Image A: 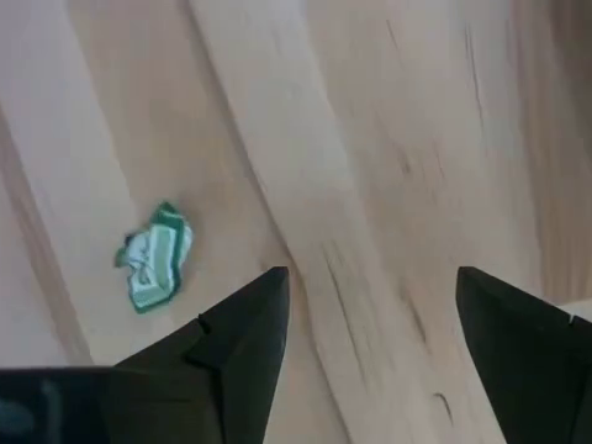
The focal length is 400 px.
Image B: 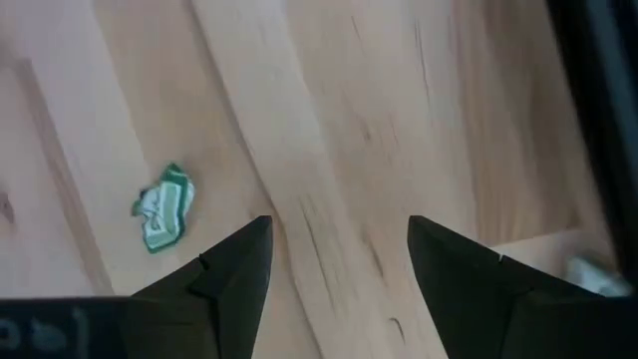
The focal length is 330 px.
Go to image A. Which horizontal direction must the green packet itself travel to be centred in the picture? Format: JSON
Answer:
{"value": "right"}
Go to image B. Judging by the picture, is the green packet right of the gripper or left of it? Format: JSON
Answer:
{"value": "left"}
